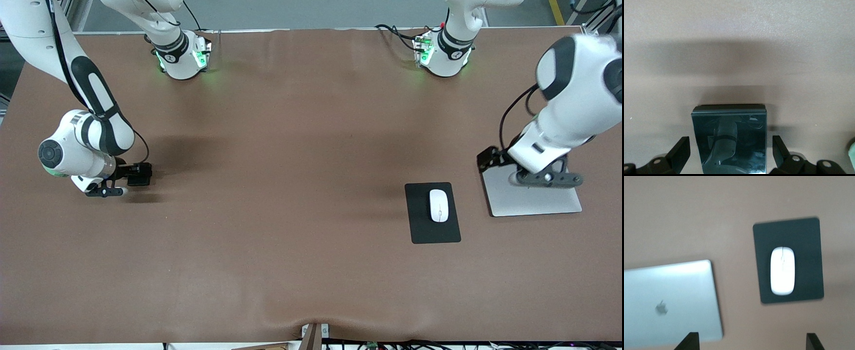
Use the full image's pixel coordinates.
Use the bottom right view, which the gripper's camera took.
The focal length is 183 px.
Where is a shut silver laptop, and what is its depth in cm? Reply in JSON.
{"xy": [664, 299], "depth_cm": 47.9}
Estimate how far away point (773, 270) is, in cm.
43.9
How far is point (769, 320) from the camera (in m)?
0.483
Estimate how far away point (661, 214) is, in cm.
45.3
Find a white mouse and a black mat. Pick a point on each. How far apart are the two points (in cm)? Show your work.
White mouse: at (782, 270), depth: about 43.8 cm
Black mat: at (805, 237), depth: about 44.8 cm
Gap in the image plane: about 9.8 cm
Depth gap = 44.8 - 43.8 = 1.0 cm
Distance = sqrt(gap in the image plane^2 + depth gap^2) = sqrt(9.8^2 + 1.0^2) = 9.9 cm
